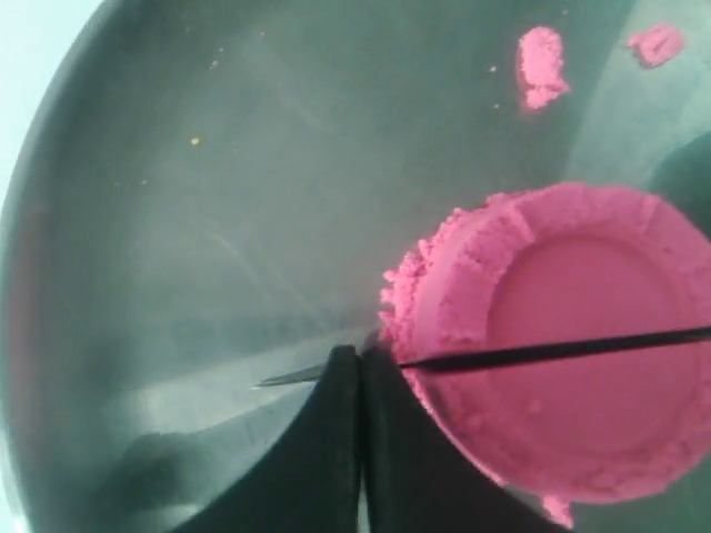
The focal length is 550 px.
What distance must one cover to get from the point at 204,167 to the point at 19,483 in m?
0.09

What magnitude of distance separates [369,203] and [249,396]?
5.9cm

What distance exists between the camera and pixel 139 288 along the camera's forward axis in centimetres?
14.3

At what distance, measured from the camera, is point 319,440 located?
0.262 ft

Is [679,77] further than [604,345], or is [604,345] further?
[679,77]

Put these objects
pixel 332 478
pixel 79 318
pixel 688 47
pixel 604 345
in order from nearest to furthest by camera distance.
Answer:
pixel 332 478 → pixel 604 345 → pixel 79 318 → pixel 688 47

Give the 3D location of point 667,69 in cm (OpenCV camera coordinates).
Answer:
(9.0, -5.0, 15.9)

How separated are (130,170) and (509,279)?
0.332ft

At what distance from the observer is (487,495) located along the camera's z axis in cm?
6.6

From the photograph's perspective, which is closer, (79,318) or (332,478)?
(332,478)

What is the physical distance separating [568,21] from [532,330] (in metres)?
0.10

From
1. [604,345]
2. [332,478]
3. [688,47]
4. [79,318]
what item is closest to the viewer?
[332,478]

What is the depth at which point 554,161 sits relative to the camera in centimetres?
15.3

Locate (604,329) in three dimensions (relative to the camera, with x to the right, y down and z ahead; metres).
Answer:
(0.054, 0.019, 0.120)

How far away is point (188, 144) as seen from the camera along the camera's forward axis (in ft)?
0.49

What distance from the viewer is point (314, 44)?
155mm

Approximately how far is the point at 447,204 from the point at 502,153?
2.2cm

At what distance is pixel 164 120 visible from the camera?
0.490 ft

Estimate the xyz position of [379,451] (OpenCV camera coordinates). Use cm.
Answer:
(0.4, 3.0, 7.8)

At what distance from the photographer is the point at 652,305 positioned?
4.74 inches

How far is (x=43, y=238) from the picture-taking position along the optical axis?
0.14 meters

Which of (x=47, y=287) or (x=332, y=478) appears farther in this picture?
(x=47, y=287)

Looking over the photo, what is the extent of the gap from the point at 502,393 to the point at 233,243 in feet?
0.25
